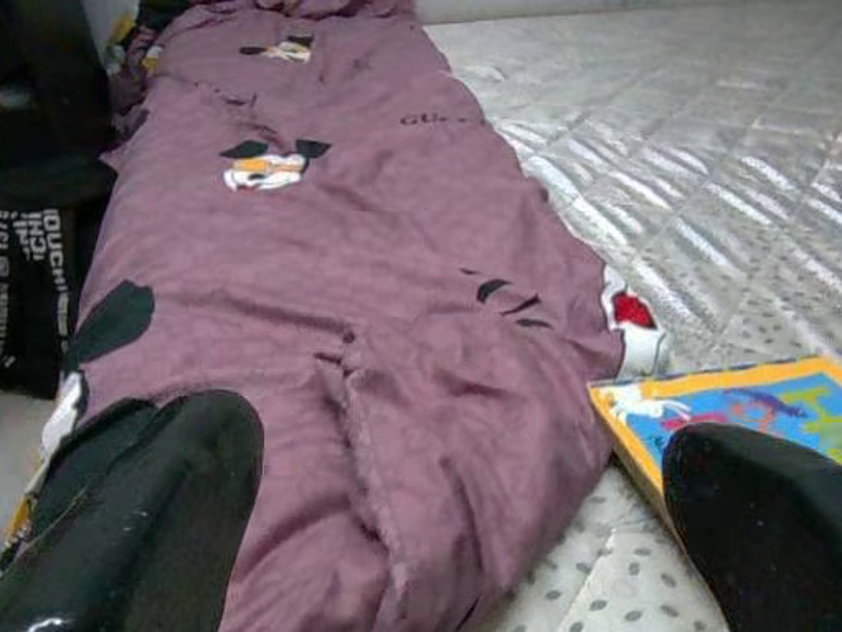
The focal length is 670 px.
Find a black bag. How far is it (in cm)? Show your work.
Location: (23, 221)
Endpoints: (7, 388), (36, 166)
Size in the image = √((36 - 7)² + (388 - 166)²) = 224 px
True size ≈ 34.4 cm
Distance from the camera = focal length · true size / size in the image = 670 · 34.4 / 224 = 102.9 cm
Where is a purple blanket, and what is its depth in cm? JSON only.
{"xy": [347, 256], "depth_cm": 52.9}
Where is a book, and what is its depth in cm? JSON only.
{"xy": [806, 400], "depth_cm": 41.3}
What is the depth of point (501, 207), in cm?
59.5
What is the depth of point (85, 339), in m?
0.492
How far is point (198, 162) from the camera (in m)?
0.732
